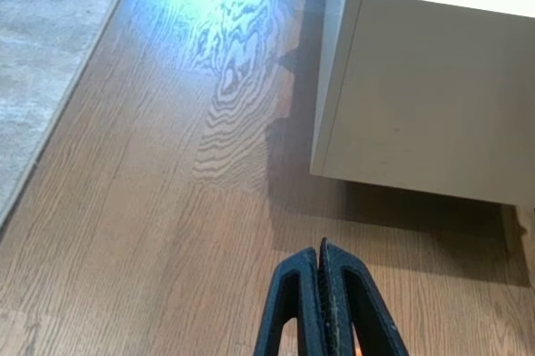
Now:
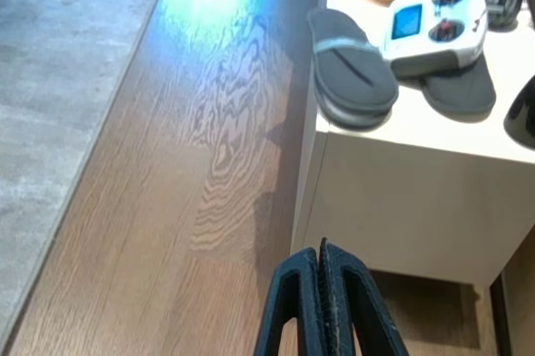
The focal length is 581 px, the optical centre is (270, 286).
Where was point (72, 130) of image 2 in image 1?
[59, 52]
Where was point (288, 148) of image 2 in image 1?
[303, 74]
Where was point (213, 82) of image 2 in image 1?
[218, 7]
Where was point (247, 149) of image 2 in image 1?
[256, 74]
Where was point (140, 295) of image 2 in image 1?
[135, 224]
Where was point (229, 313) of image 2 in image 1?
[238, 244]
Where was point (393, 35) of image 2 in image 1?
out of view
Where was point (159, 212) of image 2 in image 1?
[157, 137]
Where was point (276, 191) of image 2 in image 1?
[291, 117]
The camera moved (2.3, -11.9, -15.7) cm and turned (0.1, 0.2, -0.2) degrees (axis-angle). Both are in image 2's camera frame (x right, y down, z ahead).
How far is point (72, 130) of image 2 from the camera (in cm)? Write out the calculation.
In image 1: (59, 52)
Lens distortion: small
With the camera's turn undone = (59, 52) rotated by (-0.1, -0.2, 0.2) degrees = (58, 52)
Parallax in y = 52 - 130 = -78 px
Pixels from centre = 52 - 286 = -234 px
Depth = (focal length * move down - pixels from centre * move ahead) / parallax = (581 * (-11.9) - (-234) * (-15.7)) / (-78) = (-6913.9 - 3673.8) / (-78) = -10587.7 / (-78) = 135.7 cm
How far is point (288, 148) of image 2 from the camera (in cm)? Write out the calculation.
In image 1: (303, 74)
Lens distortion: small
With the camera's turn undone = (303, 74) rotated by (-0.1, -0.2, 0.2) degrees = (302, 75)
Parallax in y = 75 - 148 = -73 px
Pixels from centre = 75 - 286 = -211 px
Depth = (focal length * move down - pixels from centre * move ahead) / parallax = (581 * (-11.9) - (-211) * (-15.7)) / (-73) = (-6913.9 - 3312.7) / (-73) = -10226.6 / (-73) = 140.1 cm
